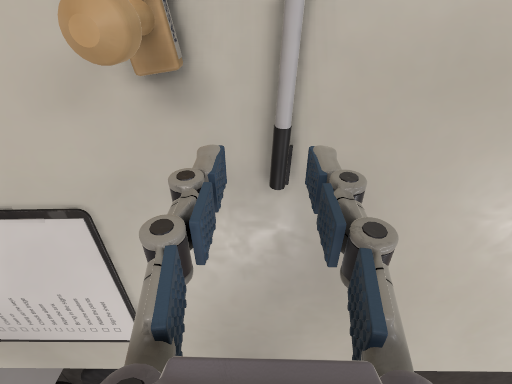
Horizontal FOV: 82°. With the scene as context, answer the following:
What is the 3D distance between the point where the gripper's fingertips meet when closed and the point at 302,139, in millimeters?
98

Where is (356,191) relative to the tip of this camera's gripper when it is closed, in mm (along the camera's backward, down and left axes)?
(24, 4, -35)

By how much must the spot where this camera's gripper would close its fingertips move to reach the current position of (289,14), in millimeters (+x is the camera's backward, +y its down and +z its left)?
(-29, -98, -14)

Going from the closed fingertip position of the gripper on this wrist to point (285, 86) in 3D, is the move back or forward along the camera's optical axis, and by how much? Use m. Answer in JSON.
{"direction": "forward", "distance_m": 0.052}

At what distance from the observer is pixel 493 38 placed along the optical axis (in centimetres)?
18.3

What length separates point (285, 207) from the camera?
0.263m

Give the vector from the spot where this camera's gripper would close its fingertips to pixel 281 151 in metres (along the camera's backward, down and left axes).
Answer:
(-0.078, -0.026, -0.014)

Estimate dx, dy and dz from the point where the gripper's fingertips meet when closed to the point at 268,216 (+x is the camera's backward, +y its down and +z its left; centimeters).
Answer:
(-13.0, 2.7, -0.7)

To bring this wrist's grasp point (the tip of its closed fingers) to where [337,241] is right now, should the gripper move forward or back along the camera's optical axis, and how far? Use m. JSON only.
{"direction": "back", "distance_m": 0.037}

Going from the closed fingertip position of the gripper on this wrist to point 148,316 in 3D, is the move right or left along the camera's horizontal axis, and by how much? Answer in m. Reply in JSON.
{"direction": "left", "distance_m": 0.031}

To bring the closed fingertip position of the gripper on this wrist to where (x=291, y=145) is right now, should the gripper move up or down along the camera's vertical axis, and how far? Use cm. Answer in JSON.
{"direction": "up", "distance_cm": 3.1}

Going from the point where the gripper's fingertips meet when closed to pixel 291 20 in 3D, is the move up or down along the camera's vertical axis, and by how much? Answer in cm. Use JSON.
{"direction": "up", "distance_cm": 9.5}

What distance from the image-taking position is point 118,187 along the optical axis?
10.08 inches

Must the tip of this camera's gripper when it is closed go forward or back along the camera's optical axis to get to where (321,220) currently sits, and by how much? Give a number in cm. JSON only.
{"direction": "back", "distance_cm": 2.1}

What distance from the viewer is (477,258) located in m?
0.293

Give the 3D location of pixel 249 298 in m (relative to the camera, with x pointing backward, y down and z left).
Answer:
(-0.341, 0.123, 0.008)

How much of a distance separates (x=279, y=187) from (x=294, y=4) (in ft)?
0.406

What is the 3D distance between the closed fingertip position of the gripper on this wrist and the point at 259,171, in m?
0.104
